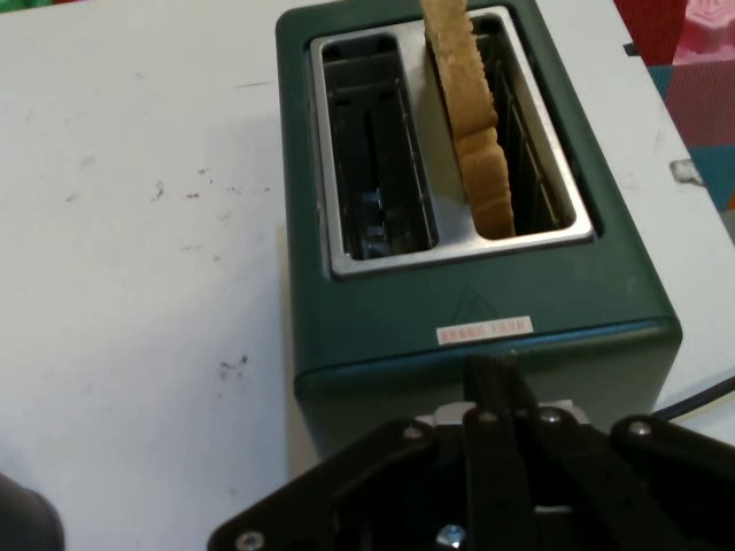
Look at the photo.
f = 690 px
[request] How much distance separates the camera from pixel (441, 398) in mm? No need to be exact.
[reply] 236mm
[request] Need depth of the bread near (472, 127) from the camera. Give it in mm. No need to be exact.
[reply] 247mm
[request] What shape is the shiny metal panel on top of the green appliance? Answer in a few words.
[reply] A rounded rectangle
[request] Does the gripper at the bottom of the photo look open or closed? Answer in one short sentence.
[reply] The gripper looks closed, with its dark fingers together.
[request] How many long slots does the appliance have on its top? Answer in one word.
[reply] Two
[request] Of pixel (93, 57) and pixel (408, 433), which has the smaller depth?
[reply] pixel (408, 433)
[request] What's the 3D distance the bread near (472, 127) to pixel (441, 398) in mm? No need to be exact.
[reply] 96mm
